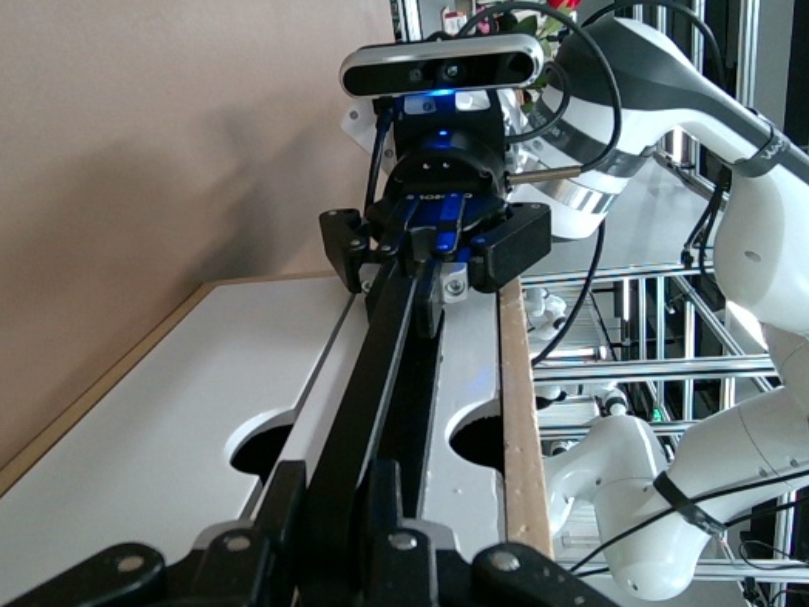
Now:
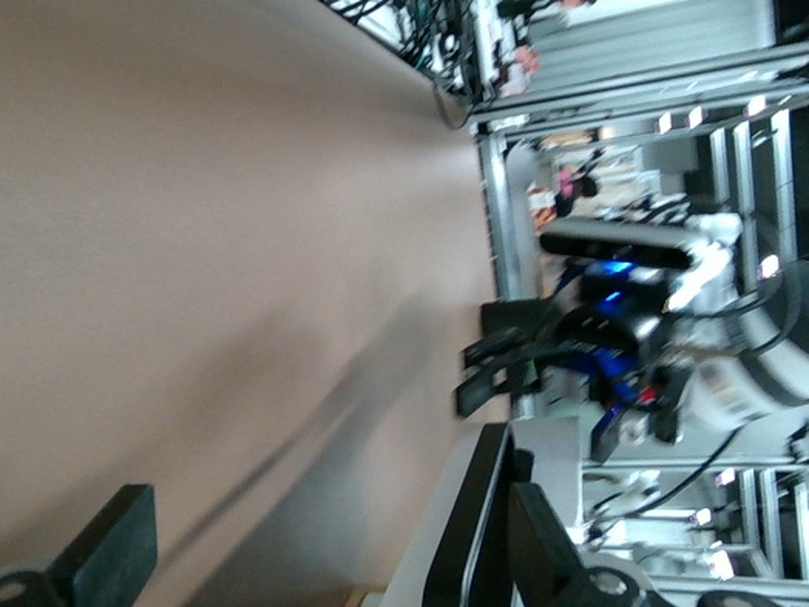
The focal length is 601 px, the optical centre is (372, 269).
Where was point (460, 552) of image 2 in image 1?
moved
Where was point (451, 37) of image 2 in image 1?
out of view
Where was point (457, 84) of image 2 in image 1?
out of view
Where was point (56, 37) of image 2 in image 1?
out of view
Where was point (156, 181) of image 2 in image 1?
out of view
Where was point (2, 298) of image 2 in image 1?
out of view
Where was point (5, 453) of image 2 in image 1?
out of view
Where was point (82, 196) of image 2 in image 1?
out of view
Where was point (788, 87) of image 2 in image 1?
out of view
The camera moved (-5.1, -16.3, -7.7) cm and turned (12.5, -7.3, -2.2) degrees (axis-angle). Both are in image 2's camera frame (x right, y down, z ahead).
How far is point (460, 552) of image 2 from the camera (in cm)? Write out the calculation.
In image 1: it moved, so can't triangulate
Depth ≈ 23.5 cm
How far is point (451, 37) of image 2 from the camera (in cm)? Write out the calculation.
In image 1: out of view, so can't triangulate
Depth ≈ 116.2 cm
